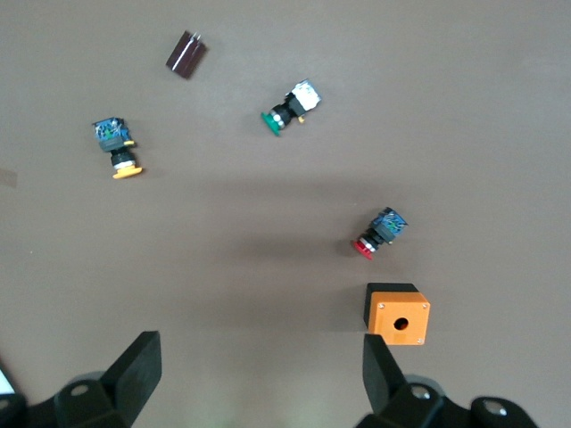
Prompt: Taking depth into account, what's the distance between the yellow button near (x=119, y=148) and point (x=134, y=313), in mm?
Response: About 267 millimetres.

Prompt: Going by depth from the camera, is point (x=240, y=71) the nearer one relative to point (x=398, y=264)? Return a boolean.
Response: True

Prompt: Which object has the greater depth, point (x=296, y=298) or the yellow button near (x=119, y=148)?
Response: Point (x=296, y=298).

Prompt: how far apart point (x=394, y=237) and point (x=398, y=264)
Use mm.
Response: About 67 millimetres.

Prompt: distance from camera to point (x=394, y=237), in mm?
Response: About 497 millimetres.

